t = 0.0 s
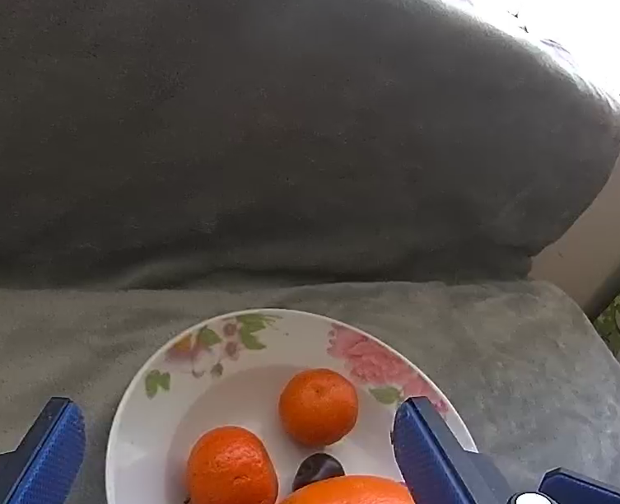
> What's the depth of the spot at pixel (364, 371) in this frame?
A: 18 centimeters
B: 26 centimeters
B
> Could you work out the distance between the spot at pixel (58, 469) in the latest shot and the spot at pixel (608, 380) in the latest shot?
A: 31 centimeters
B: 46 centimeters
B
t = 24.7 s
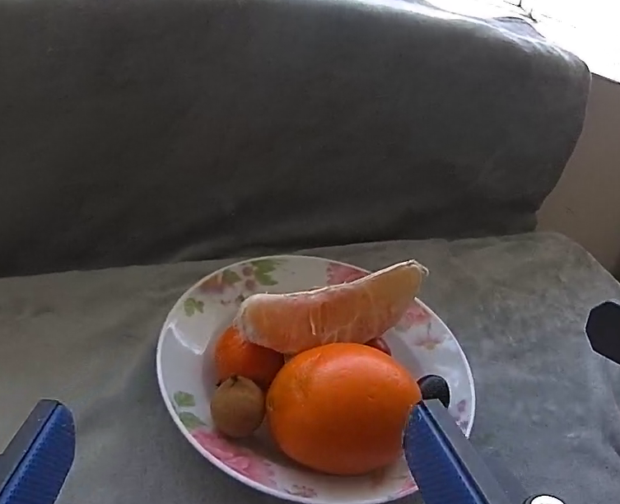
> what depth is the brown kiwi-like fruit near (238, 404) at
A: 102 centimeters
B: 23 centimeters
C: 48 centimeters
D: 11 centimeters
B
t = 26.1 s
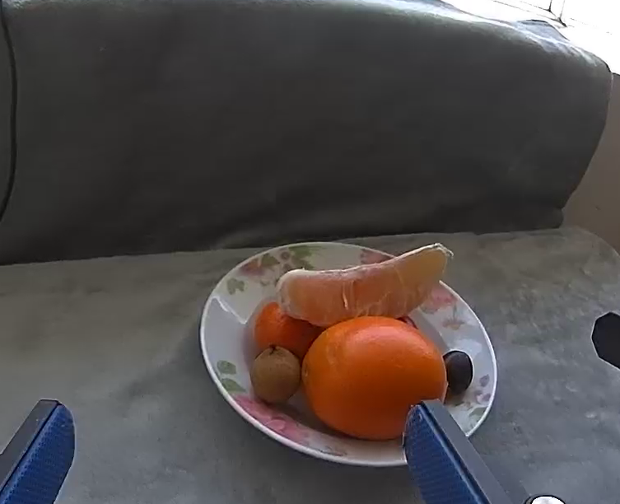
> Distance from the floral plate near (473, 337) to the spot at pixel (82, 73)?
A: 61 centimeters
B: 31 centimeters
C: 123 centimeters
B
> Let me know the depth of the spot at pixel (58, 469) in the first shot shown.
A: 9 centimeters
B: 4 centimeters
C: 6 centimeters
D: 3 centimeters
A
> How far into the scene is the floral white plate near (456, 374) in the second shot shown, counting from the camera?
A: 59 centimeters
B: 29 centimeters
B
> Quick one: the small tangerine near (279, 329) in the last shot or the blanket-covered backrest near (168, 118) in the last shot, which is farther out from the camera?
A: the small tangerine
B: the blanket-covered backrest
B
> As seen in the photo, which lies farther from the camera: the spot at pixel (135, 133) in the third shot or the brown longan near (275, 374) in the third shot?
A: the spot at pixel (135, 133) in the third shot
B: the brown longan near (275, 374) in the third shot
A
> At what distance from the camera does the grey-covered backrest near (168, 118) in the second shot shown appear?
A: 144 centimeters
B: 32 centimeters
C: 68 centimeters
B
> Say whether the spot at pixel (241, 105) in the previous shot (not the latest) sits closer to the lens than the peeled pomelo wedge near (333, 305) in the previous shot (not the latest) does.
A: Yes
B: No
B
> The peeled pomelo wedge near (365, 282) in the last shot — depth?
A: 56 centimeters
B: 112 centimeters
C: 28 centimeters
C
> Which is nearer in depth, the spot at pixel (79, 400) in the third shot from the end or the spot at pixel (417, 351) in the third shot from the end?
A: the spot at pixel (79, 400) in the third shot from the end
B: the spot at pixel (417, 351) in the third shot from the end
A
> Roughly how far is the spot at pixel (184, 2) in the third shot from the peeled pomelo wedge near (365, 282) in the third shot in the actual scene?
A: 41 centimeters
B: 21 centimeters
B
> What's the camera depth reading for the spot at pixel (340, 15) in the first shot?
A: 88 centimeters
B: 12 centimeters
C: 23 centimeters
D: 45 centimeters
C
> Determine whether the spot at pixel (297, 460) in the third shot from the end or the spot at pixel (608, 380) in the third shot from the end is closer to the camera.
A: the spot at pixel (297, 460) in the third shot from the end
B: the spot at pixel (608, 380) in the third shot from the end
A
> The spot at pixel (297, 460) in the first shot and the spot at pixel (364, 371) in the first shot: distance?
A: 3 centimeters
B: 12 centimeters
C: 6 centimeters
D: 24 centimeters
C
